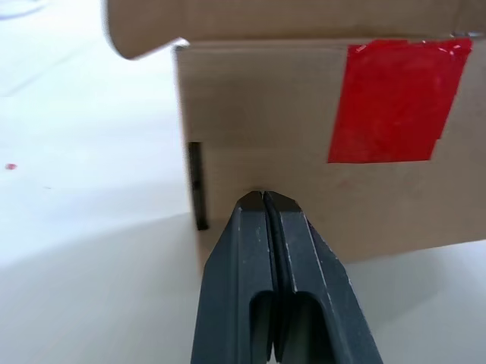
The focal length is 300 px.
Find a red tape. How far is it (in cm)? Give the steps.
Pixel: (396, 99)
Edge pixels: (400, 40), (400, 161)
Span in pixels = 161 - 40 = 121 px
Actual span ~ 3.7 cm
Depth = focal length * actual span / span in pixels = 300 * 3.7 / 121 = 9.2 cm
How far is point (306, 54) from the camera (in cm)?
7.9
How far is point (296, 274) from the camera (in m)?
0.06
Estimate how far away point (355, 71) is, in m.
0.08
